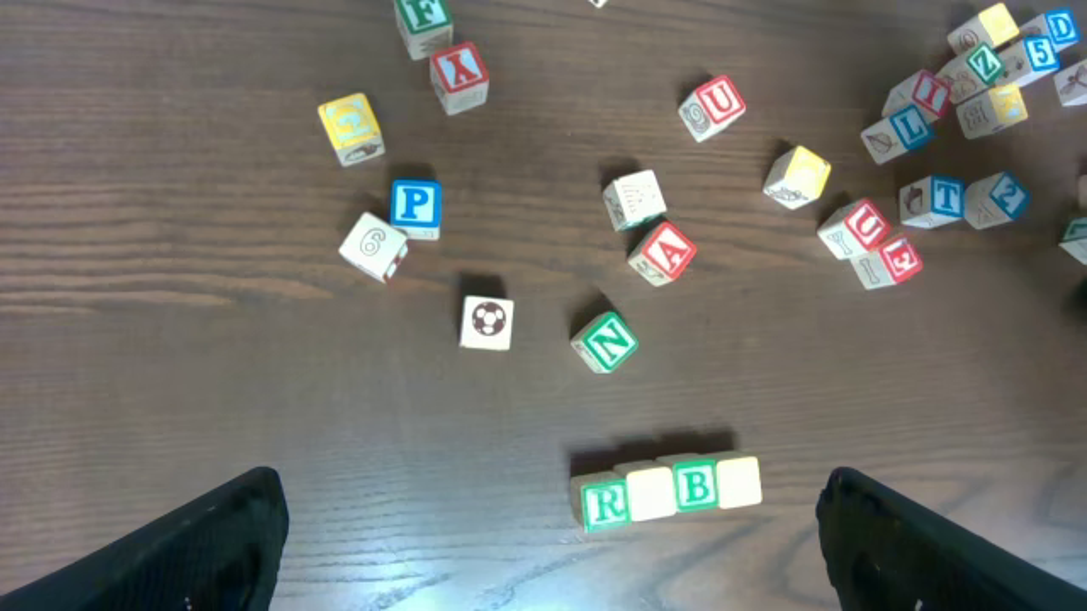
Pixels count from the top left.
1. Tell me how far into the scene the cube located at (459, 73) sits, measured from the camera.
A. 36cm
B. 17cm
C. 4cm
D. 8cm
A
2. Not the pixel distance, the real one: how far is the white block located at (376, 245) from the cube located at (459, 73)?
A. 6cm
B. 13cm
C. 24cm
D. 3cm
B
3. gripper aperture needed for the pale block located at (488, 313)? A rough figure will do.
3cm.
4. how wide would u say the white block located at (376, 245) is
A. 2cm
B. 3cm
B
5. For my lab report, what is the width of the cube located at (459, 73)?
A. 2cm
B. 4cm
B
